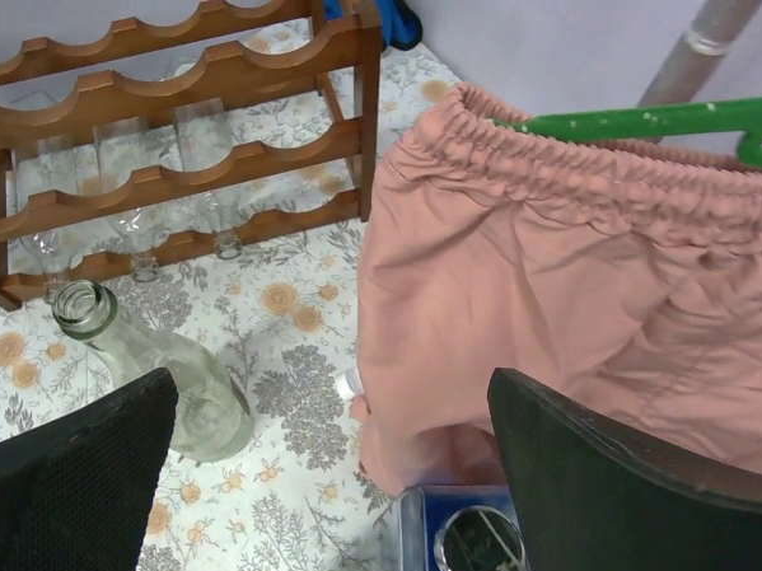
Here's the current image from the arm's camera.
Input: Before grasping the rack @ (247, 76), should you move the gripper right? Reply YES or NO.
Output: NO.
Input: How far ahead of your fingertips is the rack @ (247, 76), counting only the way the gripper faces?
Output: 33.3 centimetres.
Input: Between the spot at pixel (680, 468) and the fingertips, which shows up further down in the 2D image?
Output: The spot at pixel (680, 468).
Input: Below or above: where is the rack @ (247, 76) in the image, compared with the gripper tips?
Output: Above.
